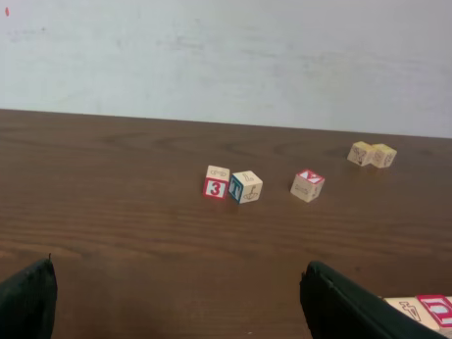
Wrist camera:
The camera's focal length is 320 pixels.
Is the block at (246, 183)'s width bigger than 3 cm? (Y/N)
Y

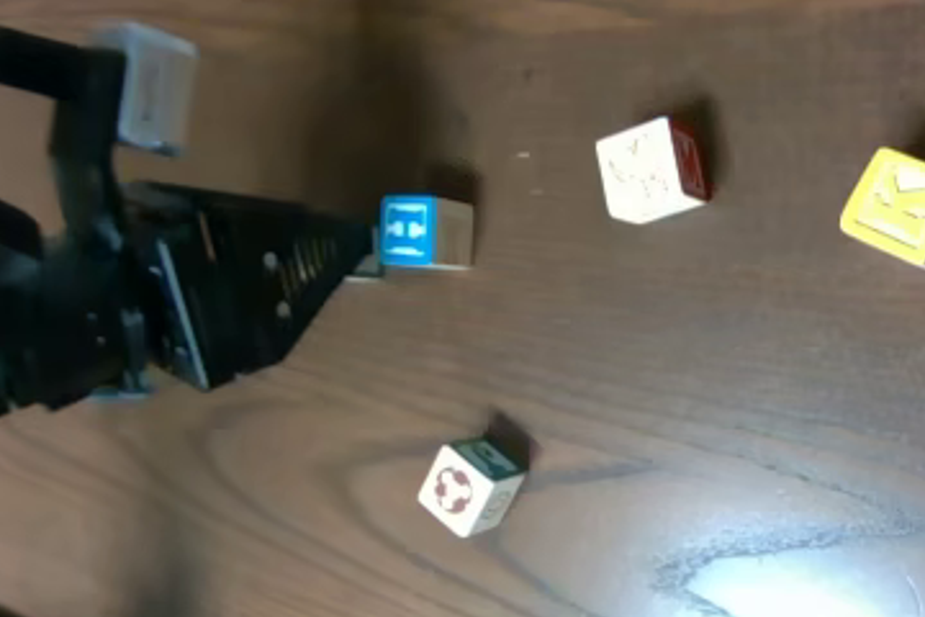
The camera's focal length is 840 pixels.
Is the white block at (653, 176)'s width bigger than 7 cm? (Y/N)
N

